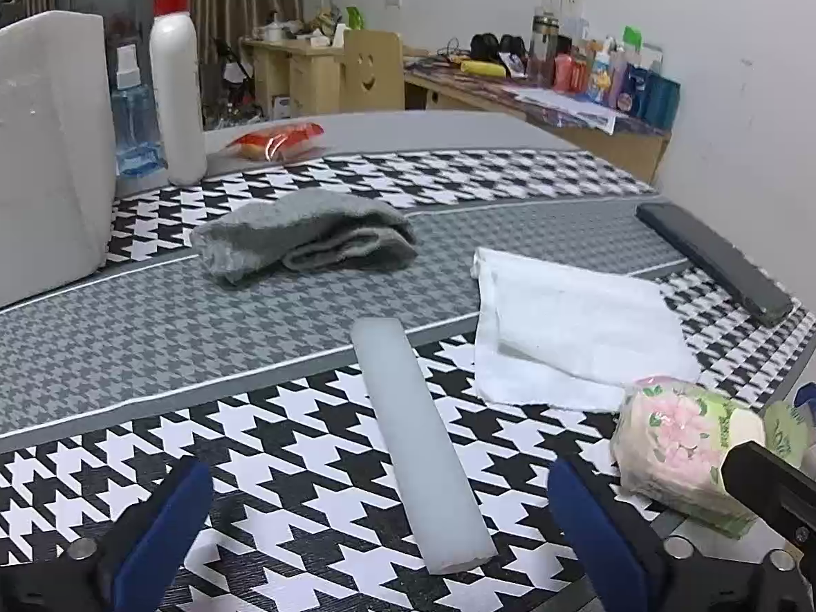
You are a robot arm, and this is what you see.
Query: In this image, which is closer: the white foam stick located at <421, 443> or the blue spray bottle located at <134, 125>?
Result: the white foam stick
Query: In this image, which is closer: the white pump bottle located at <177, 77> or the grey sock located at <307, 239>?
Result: the grey sock
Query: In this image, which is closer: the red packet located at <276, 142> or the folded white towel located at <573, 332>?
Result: the folded white towel
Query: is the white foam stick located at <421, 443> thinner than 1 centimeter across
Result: no
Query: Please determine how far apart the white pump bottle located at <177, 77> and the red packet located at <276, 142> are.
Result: approx. 11.0 centimeters
